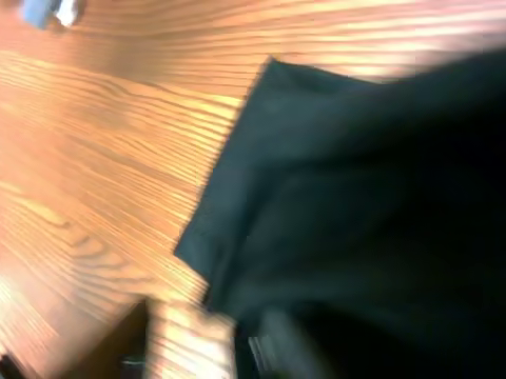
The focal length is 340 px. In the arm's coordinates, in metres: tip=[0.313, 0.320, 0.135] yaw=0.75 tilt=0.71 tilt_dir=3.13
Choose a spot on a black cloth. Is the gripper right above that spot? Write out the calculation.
Black cloth: pixel (368, 226)
Where the gripper would land: (329, 252)
Offset right in the picture ≈ 0.023 m
Offset up in the picture ≈ 0.017 m
Picture right, in the arm's axes = (cos(yaw), sin(yaw)) = (cos(0.75), sin(0.75)) = (0.732, 0.682)
Picture up, in the arm's axes = (-sin(yaw), cos(yaw)) = (-0.682, 0.732)
Move = offset right × picture right + offset up × picture up = 0.023 × (0.732, 0.682) + 0.017 × (-0.682, 0.732) = (0.005, 0.028) m
New position = tip + move = (0.313, 0.320) + (0.005, 0.028) = (0.318, 0.348) m
Length of the move = √(0.005² + 0.028²) = 0.028 m
Lined up (within 0.02 m)? 0.028 ≥ 0.02, so no
